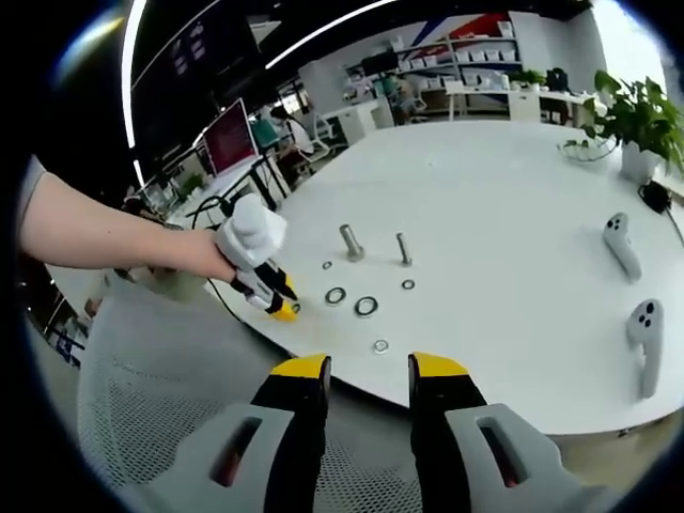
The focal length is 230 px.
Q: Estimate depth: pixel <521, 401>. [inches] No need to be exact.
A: 6 in
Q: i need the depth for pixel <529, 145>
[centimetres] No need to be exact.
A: 53 cm
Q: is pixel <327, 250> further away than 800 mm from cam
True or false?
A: false
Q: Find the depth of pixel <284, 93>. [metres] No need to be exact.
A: 4.28 m
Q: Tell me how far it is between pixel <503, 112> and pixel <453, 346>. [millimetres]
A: 5185 mm
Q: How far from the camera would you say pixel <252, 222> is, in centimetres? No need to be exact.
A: 21 cm
